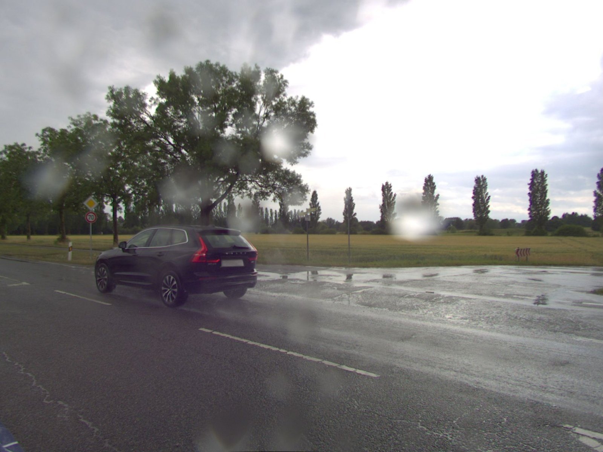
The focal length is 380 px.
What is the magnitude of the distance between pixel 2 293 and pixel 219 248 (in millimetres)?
6241

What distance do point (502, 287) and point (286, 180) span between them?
14.2 meters

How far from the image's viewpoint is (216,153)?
22.4 m

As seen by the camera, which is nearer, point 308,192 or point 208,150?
point 208,150

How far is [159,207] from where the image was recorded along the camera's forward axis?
1362 inches

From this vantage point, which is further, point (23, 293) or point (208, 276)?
point (23, 293)

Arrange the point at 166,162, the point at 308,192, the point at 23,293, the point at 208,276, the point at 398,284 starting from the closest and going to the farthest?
1. the point at 208,276
2. the point at 23,293
3. the point at 398,284
4. the point at 308,192
5. the point at 166,162

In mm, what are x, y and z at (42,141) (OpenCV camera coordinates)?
(-28942, -9226, 40141)

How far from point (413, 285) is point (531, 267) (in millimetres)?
16151

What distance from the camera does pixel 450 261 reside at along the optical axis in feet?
75.9

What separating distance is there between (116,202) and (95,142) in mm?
8300

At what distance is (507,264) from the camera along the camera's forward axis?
23103mm

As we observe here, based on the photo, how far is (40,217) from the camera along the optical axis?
174 feet

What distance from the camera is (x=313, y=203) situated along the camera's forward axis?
1945 centimetres

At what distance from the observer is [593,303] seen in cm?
907

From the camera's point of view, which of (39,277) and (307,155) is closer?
(39,277)

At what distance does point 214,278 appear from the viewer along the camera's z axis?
6508 mm

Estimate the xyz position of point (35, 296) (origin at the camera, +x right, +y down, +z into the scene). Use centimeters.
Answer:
(-622, 160, 842)

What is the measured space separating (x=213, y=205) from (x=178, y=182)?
2.87 metres

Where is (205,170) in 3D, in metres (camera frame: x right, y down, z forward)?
(-6.16, -3.48, 23.82)

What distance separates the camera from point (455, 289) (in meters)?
11.1

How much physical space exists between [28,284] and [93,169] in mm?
26036

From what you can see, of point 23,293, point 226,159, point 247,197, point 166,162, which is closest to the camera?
point 23,293
